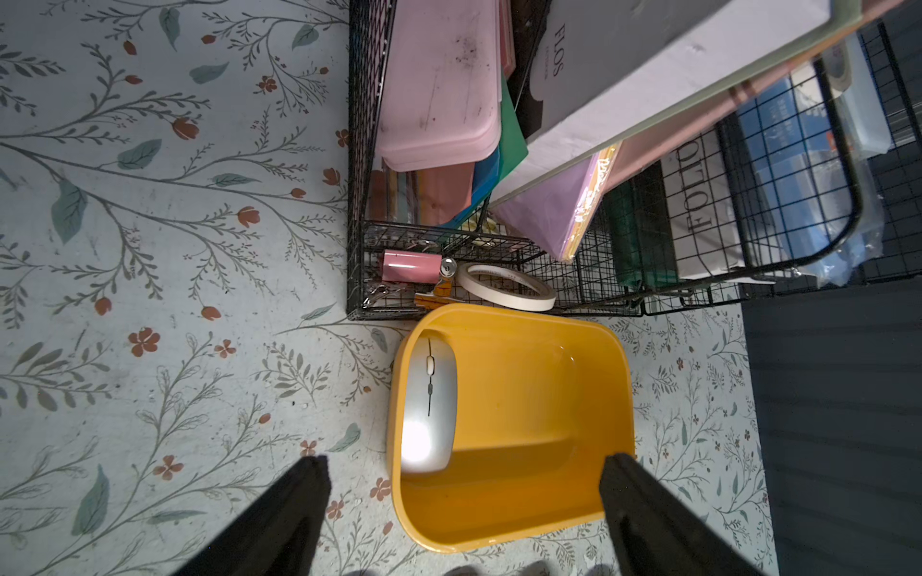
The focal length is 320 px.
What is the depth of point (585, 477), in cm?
32.2
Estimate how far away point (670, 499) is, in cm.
7.4
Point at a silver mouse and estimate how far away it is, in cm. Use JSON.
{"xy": [430, 411], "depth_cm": 26.6}
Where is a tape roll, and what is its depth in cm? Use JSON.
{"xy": [539, 303], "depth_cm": 27.0}
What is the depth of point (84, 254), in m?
0.212
